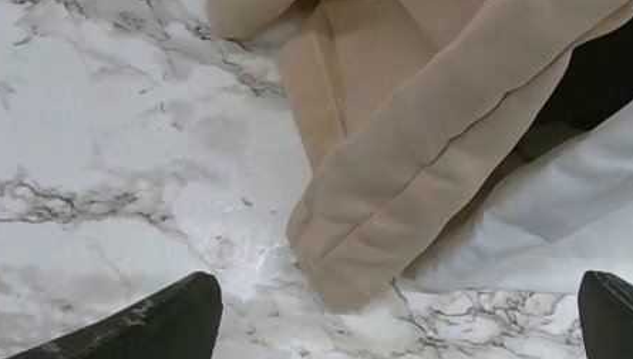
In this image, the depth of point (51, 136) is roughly 342 mm.
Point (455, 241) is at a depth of 264 mm.
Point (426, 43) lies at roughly 316 mm from the camera.
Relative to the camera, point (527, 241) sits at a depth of 247 mm.
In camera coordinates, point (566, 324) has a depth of 301 mm.
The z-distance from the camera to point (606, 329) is 117 mm.
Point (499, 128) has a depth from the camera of 168 mm.
